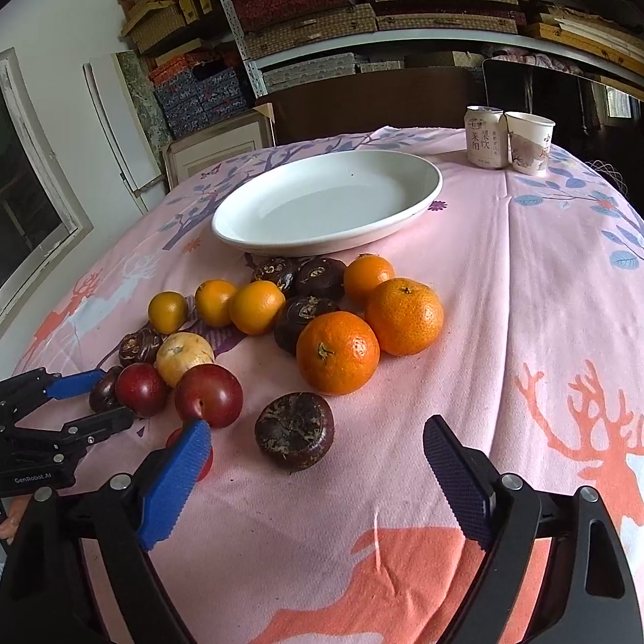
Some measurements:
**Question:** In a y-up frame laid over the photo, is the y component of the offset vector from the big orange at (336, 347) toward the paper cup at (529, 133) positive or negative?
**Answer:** Positive

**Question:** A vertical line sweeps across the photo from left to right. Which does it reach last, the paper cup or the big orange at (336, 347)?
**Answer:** The paper cup

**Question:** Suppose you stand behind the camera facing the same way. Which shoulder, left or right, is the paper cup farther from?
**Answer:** Left

